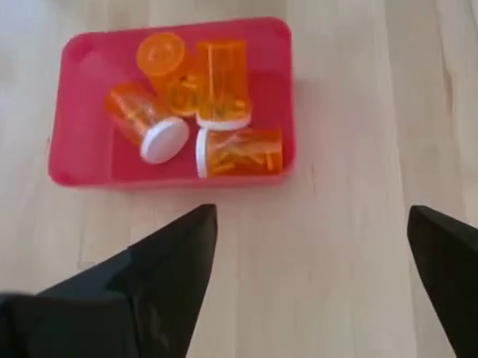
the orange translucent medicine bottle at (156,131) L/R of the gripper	left
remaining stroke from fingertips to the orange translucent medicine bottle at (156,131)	0.170 m
